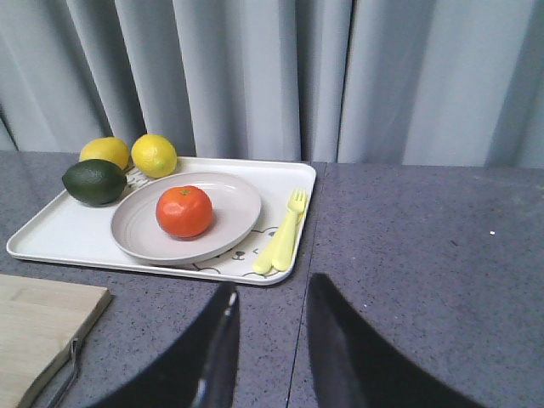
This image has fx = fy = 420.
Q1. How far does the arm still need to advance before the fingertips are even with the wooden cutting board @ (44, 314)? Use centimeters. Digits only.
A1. 26.4

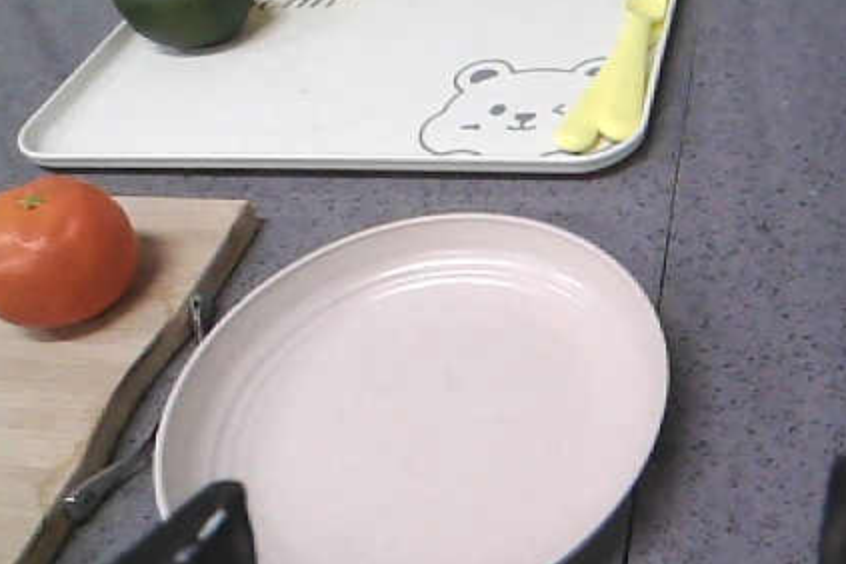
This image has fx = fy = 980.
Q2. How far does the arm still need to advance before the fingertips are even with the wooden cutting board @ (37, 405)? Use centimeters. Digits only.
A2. 27.4

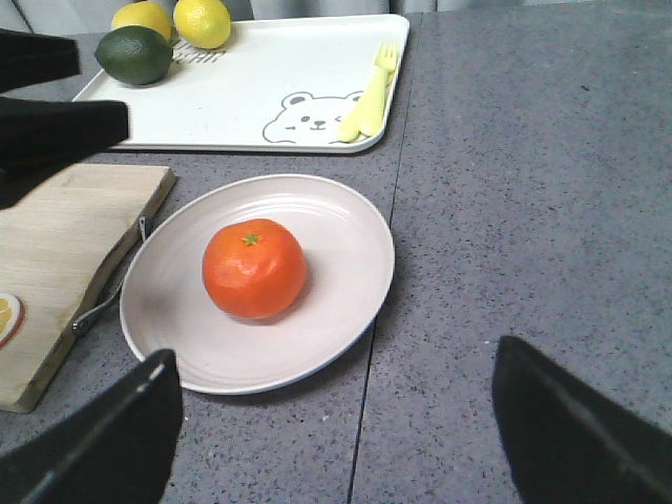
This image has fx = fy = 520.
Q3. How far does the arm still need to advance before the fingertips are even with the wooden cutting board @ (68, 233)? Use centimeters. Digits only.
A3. 31.9

